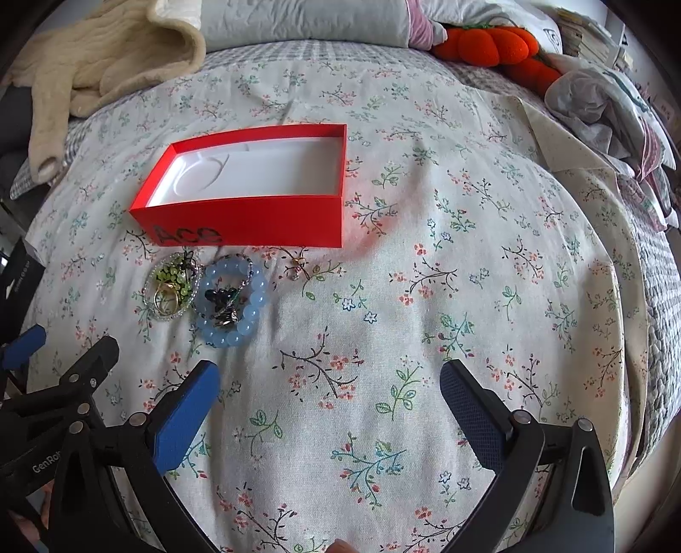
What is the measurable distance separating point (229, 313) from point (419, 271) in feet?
0.490

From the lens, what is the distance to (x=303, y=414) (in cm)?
14.7

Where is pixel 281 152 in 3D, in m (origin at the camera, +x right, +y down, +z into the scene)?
(-0.046, -0.120, 0.207)

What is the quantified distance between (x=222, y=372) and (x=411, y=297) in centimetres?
14.8

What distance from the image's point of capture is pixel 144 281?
0.648 ft

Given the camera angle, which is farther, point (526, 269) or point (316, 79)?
point (316, 79)

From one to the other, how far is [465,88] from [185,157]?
482 millimetres

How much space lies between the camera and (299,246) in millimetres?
207

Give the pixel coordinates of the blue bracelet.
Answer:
(238, 336)

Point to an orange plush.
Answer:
(490, 45)

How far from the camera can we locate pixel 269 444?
13.7cm

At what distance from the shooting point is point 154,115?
0.345 meters

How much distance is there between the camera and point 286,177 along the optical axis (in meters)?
0.190

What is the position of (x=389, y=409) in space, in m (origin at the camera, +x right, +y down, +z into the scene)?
(0.035, 0.078, 0.152)

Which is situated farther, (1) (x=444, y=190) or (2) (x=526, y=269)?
(1) (x=444, y=190)

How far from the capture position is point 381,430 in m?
0.146

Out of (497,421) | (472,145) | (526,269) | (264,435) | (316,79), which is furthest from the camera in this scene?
(316,79)

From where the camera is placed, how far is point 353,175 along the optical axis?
9.64 inches

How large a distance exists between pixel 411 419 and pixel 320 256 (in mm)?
136
